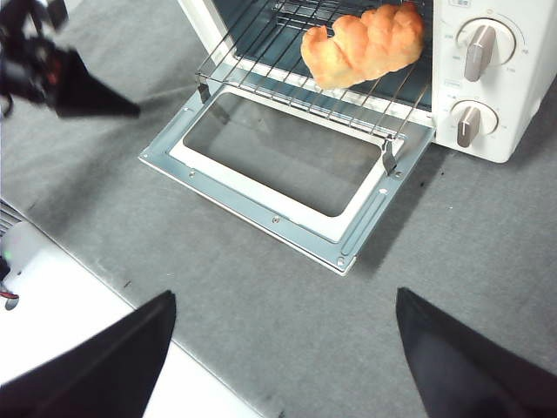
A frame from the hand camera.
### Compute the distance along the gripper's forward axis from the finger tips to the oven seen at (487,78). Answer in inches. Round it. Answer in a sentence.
For the fingertips to be even with the oven seen at (487,78), the arm must advance 7 in.

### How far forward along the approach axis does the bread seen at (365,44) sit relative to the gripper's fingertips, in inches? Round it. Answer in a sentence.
Depth-wise, along the approach, the bread seen at (365,44) lies in front of the fingers by 10 in.

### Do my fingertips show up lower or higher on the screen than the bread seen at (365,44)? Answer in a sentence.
In the picture, the fingertips appear lower than the bread seen at (365,44).

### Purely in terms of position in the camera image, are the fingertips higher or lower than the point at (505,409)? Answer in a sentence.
In the camera image, the fingertips appear higher than the point at (505,409).

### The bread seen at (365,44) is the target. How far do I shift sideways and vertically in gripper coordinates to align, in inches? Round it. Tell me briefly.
Move the gripper 3 in right and 3 in up.

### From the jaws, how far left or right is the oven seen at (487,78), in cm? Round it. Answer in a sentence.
Laterally, the oven seen at (487,78) lies away from the gripper tips by 14 cm right.

